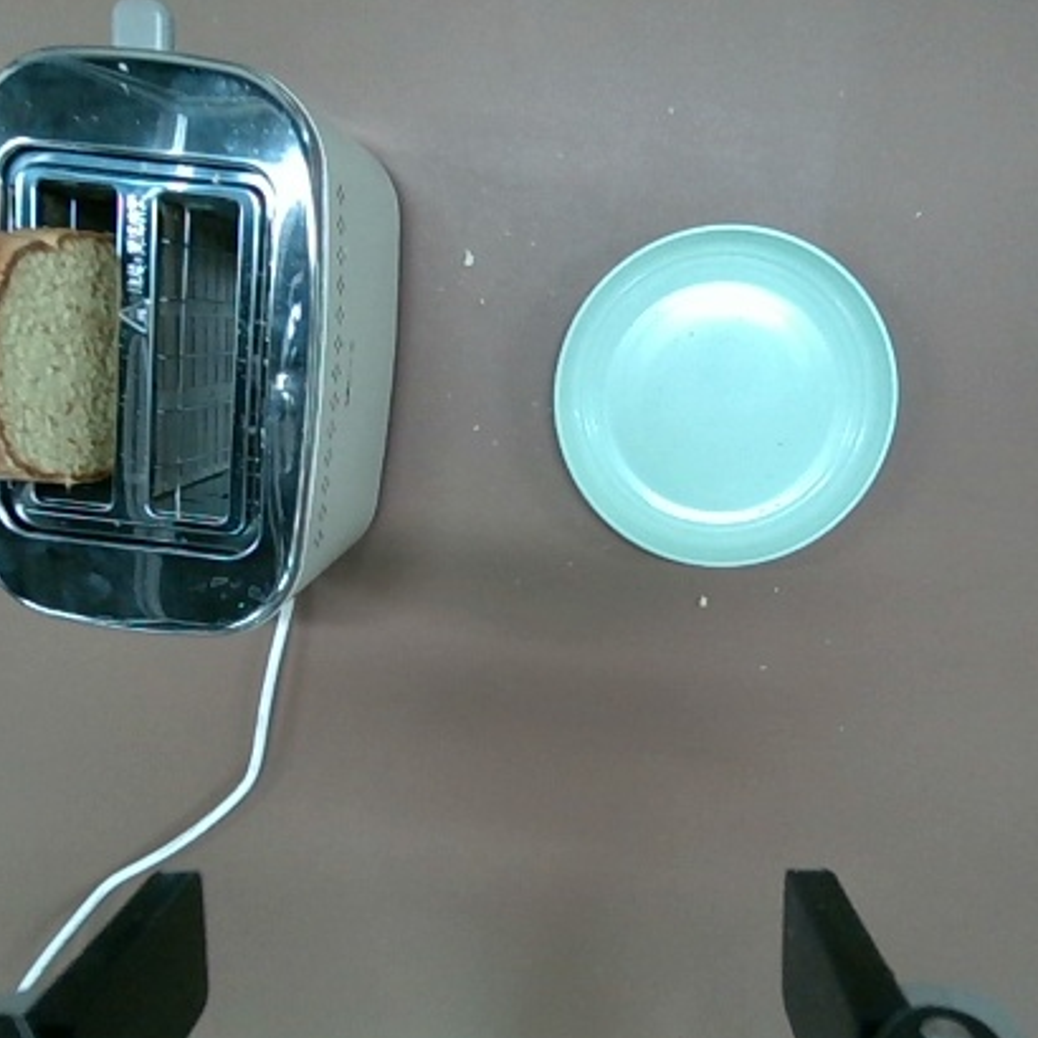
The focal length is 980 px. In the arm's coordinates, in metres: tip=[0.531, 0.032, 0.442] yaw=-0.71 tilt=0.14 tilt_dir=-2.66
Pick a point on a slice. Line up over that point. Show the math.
Slice: at (36, 292)
Going straight down, the gripper lands at: (580, 468)
Gap right in the image ≈ -0.210 m
Gap up in the image ≈ 0.105 m
Image right, in the arm's axes = (cos(yaw), sin(yaw)) = (cos(-0.71), sin(-0.71)) = (0.758, -0.652)
Image up, in the arm's axes = (-sin(yaw), cos(yaw)) = (0.652, 0.758)
Move = gap right * image right + gap up * image up = -0.210 * (0.758, -0.652) + 0.105 * (0.652, 0.758) = (-0.091, 0.217) m
Target = tip + move = (0.531, 0.032) + (-0.091, 0.217) = (0.440, 0.249) m
Distance to move = sqrt((-0.091)^2 + 0.217^2) = 0.235 m
Lined up before moving (within 0.02 m)? 0.235 >= 0.02, so no
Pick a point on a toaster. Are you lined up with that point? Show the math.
Toaster: at (251, 218)
Going straight down, the gripper lands at: (580, 468)
Gap right in the image ≈ -0.130 m
Gap up in the image ≈ 0.134 m
Image right, in the arm's axes = (cos(yaw), sin(yaw)) = (cos(-0.71), sin(-0.71)) = (0.758, -0.652)
Image up, in the arm's axes = (-sin(yaw), cos(yaw)) = (0.652, 0.758)
Move = gap right * image right + gap up * image up = -0.130 * (0.758, -0.652) + 0.134 * (0.652, 0.758) = (-0.011, 0.186) m
Target = tip + move = (0.531, 0.032) + (-0.011, 0.186) = (0.520, 0.218) m
Distance to move = sqrt((-0.011)^2 + 0.186^2) = 0.186 m
Lined up (within 0.02 m)? 0.186 >= 0.02, so no
